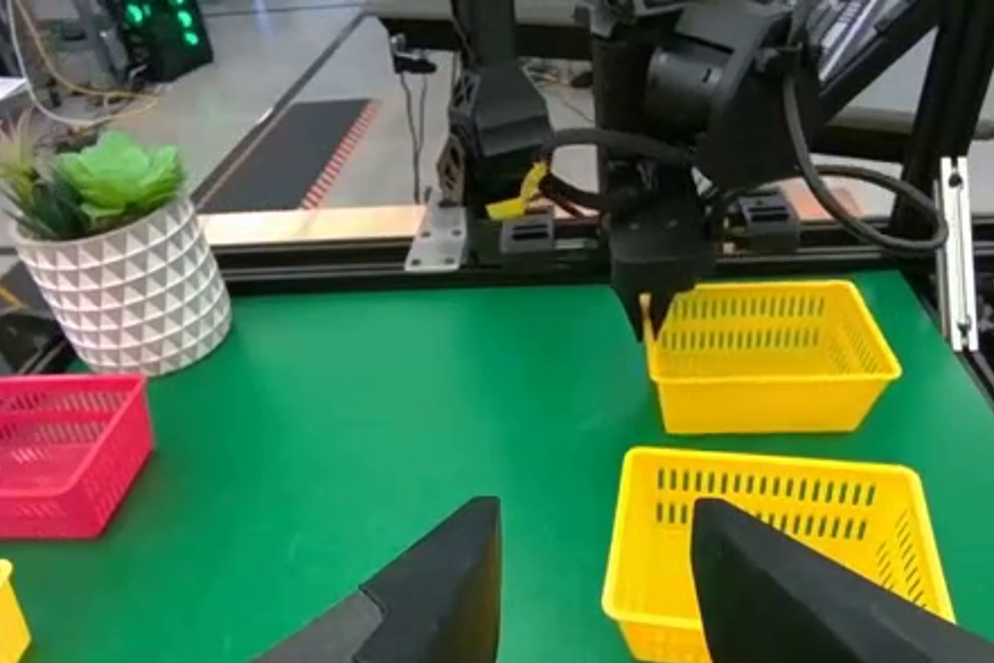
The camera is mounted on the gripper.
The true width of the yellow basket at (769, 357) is 16.8 centimetres.
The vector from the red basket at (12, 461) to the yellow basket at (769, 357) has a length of 55.6 centimetres.
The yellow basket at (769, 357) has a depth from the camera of 55.1 centimetres.
